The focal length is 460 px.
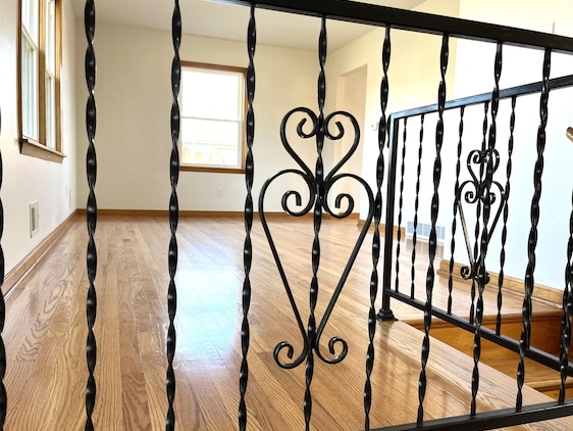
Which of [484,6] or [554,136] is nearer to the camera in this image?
[554,136]

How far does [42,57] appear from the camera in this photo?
304 centimetres

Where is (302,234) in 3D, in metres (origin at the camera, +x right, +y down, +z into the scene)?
(0.16, 0.19, 4.67)

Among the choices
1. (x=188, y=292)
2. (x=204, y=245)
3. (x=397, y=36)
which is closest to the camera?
(x=188, y=292)

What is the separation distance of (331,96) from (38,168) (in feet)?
15.0

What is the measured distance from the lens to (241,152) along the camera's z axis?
643 centimetres

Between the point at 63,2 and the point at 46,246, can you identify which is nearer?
the point at 46,246

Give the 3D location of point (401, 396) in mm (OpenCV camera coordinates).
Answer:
(294, 463, 1160)

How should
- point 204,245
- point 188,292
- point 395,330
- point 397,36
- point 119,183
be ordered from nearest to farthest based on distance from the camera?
point 395,330
point 188,292
point 204,245
point 397,36
point 119,183

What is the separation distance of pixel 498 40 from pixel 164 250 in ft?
9.03

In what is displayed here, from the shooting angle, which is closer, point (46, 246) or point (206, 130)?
point (46, 246)

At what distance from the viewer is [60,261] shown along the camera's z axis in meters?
2.68

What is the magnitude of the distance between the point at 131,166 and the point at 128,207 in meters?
0.53

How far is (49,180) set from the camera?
10.6ft

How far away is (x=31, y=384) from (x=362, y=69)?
5.70 meters

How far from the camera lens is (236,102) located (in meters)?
6.39

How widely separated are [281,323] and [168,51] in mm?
5234

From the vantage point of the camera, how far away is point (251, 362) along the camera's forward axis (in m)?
1.33

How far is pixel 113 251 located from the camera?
3.11 meters

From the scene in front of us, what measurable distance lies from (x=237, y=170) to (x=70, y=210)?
7.61ft

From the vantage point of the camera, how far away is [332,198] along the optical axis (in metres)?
6.55

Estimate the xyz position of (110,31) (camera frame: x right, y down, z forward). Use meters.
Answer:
(-2.19, -2.29, 5.76)

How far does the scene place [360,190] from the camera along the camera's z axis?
661cm
